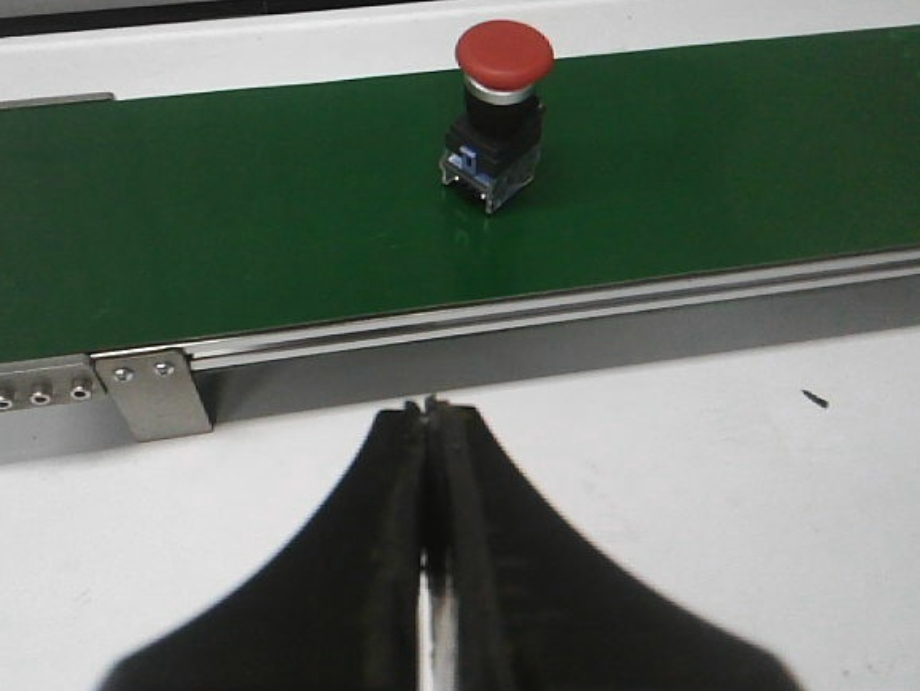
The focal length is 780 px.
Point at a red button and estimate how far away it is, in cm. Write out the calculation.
Location: (503, 53)
Edges: (456, 55), (553, 55)
Size in pixels = 553 - 456 = 97 px
Physical size ≈ 3.6 cm
Distance = focal length · physical size / size in pixels = 780 · 3.6 / 97 = 28.9 cm
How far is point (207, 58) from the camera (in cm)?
51.8
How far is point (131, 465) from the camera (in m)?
0.347
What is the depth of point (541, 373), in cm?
38.3
